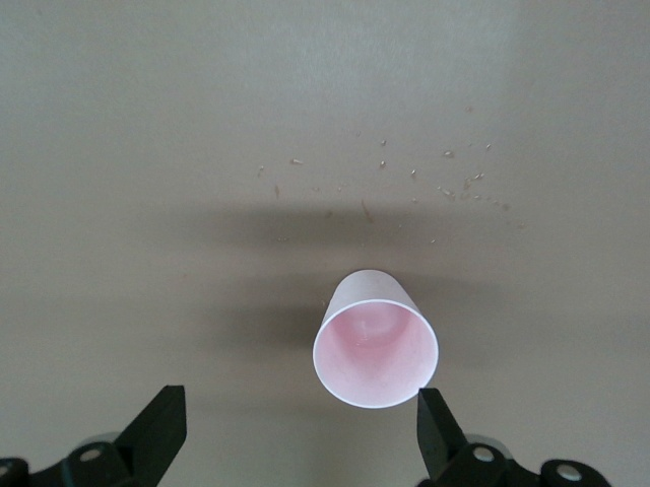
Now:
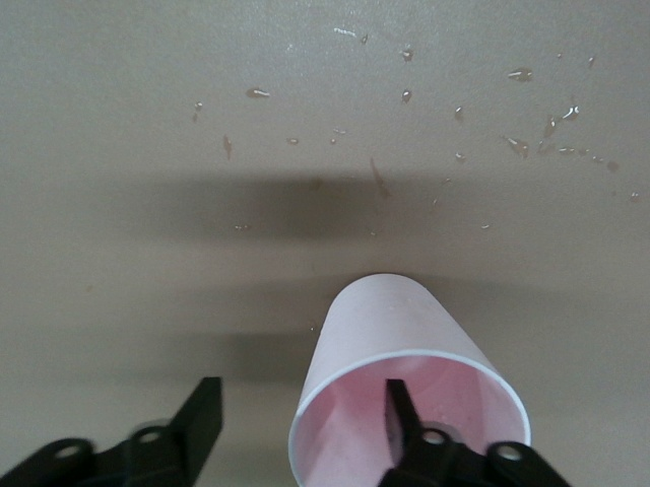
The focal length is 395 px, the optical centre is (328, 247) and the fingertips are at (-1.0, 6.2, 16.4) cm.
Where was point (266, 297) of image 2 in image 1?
[296, 283]
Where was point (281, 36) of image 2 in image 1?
[310, 131]
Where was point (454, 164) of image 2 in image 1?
[411, 204]
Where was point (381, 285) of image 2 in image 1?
[366, 274]
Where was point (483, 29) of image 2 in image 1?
[426, 130]
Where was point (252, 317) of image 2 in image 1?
[286, 296]
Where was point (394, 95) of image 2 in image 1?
[375, 164]
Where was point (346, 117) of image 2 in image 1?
[347, 176]
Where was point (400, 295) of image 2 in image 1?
[376, 279]
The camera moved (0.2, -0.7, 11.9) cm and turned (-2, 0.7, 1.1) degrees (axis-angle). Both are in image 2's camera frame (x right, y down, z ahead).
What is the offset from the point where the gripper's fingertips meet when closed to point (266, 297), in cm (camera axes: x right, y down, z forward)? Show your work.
Same point in image 1: (296, 283)
Lens distortion: small, but the shift is too small to rely on once the turn is undone
Depth by eye ~ 19.9 cm
Right of the camera = (x - centre x) * depth / focal length = (266 - 328) * 19.9 / 395 = -3.1 cm
Down from the camera = (y - centre y) * depth / focal length = (297 - 247) * 19.9 / 395 = 2.5 cm
Offset = (right, down, depth) - fingertips = (-3.1, 2.5, 19.9) - (-1.0, 6.2, 16.4) = (-2.1, -3.7, 3.5) cm
Between the fingers? no
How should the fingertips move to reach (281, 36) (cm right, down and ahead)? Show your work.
Same point in image 1: (310, 131)
Lens distortion: small
Corrected for the turn = (310, 131) rotated by (2, -0.7, -1.1) degrees = (303, 116)
Parallax in y = 116 - 36 = 80 px
Pixels from centre = 116 - 247 = -131 px
Depth = (focal length * move down - pixels from centre * move ahead) / parallax = (395 * (-0.7) - (-131) * 11.9) / 80 = (-276.5 - (-1558.9)) / 80 = 1282.4 / 80 = 16.0 cm
Right of the camera ~ -1.9 cm
Down from the camera ~ -8.7 cm
Offset = (right, down, depth) - fingertips = (-1.9, -8.7, 16.0) - (-1.0, 6.2, 16.4) = (-0.9, -14.9, -0.4) cm
Between the fingers? no
